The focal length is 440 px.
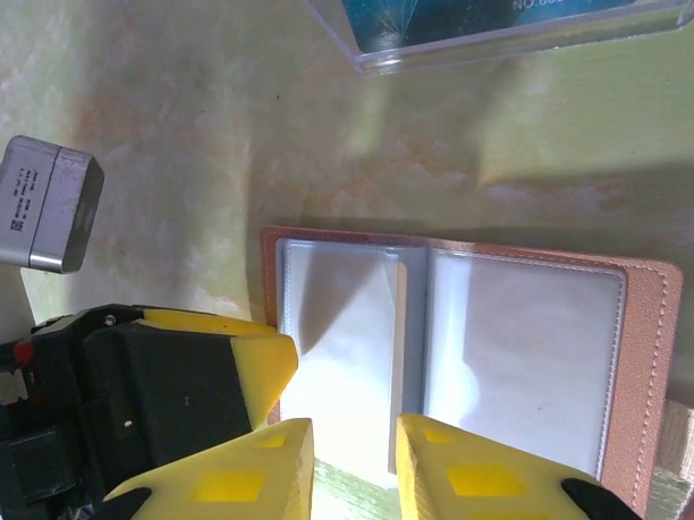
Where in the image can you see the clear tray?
(372, 54)

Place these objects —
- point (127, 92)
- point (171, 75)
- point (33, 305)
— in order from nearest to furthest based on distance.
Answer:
point (171, 75) < point (127, 92) < point (33, 305)

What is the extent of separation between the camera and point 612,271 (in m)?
0.12

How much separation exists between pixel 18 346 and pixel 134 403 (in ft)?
0.14

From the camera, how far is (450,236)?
162mm

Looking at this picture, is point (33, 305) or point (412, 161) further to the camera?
point (33, 305)

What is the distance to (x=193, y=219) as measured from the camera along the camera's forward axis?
0.788 feet

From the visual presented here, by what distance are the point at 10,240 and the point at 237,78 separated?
11.9 cm

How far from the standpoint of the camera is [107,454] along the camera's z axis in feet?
0.46

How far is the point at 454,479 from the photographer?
0.07 metres

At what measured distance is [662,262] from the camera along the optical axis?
12.4 centimetres

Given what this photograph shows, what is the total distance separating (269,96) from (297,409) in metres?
0.14

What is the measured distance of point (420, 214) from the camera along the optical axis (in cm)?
16.8

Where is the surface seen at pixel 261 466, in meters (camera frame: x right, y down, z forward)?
(-0.014, 0.033, 0.070)

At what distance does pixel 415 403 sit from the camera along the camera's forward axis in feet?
0.55

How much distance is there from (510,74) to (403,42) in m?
0.04

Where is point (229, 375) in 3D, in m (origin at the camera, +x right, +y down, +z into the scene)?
(-0.041, 0.040, 0.154)

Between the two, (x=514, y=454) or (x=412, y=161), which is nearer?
(x=514, y=454)
